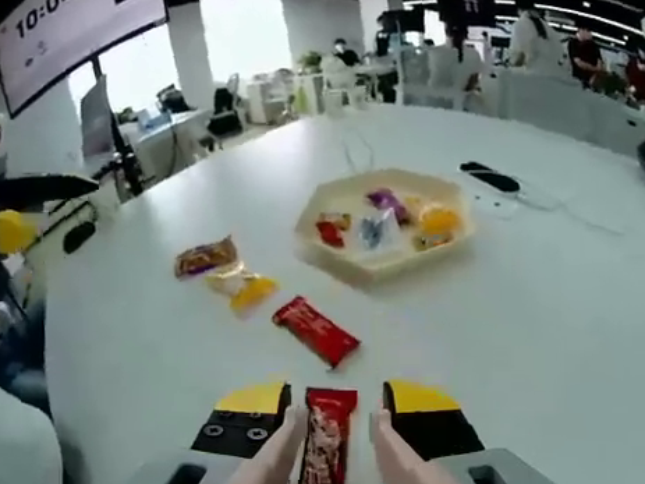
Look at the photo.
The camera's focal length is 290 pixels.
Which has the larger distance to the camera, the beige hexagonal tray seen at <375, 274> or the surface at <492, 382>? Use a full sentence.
Of the beige hexagonal tray seen at <375, 274> and the surface at <492, 382>, the camera is farther from the beige hexagonal tray seen at <375, 274>.
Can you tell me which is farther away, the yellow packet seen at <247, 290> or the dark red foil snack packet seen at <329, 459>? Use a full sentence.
Of the yellow packet seen at <247, 290> and the dark red foil snack packet seen at <329, 459>, the more distant from the viewpoint is the yellow packet.
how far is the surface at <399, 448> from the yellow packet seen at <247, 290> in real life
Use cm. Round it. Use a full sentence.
The yellow packet seen at <247, 290> and the surface at <399, 448> are 25 cm apart.
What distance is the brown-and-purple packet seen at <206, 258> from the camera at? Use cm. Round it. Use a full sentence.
The brown-and-purple packet seen at <206, 258> lies at roughly 34 cm from the camera.
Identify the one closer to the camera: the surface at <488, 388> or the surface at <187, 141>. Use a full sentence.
Measured from the camera, the closer of the surface at <488, 388> and the surface at <187, 141> is the surface at <488, 388>.
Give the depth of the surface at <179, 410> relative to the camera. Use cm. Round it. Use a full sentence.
From the lens, the surface at <179, 410> is about 20 cm away.
